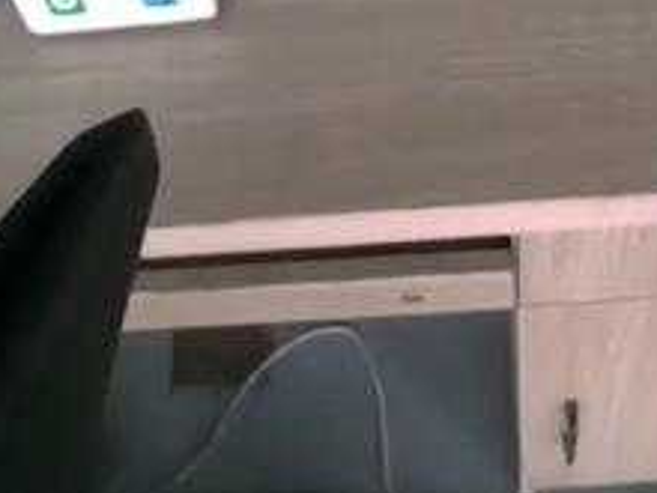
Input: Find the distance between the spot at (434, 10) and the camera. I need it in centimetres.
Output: Its depth is about 47.6 cm.
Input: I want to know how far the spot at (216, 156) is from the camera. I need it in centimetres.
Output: Depth: 45.7 cm.
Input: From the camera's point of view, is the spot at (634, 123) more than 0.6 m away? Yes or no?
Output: no
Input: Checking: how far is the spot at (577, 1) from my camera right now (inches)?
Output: About 18.3 in.
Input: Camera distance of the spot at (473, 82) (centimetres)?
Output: 45.3 cm.
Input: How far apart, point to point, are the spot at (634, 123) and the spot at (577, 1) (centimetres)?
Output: roughly 7.6 cm
